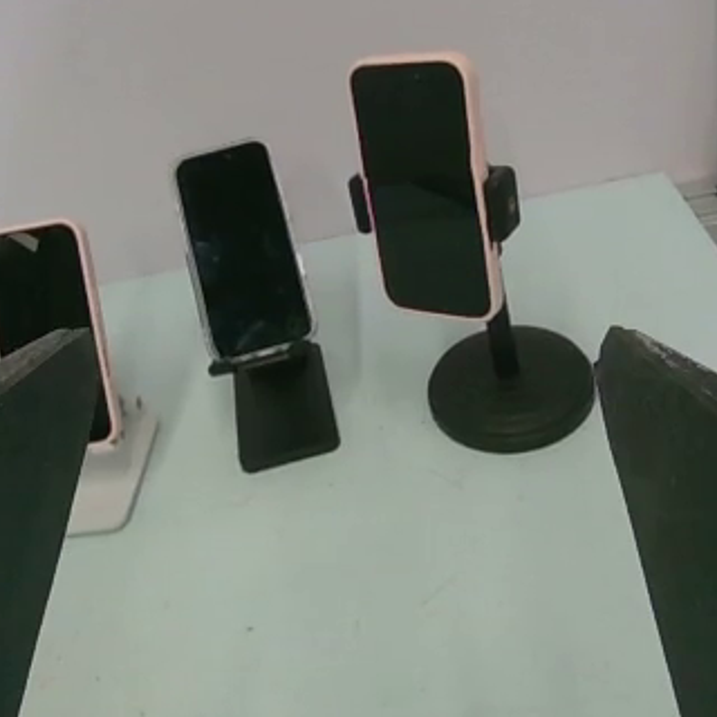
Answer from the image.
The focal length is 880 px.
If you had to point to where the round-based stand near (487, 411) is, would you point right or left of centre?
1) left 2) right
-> 2)
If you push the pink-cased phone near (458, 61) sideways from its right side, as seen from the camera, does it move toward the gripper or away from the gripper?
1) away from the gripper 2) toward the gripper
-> 2)
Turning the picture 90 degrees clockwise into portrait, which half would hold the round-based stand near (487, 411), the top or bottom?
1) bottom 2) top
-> 1)
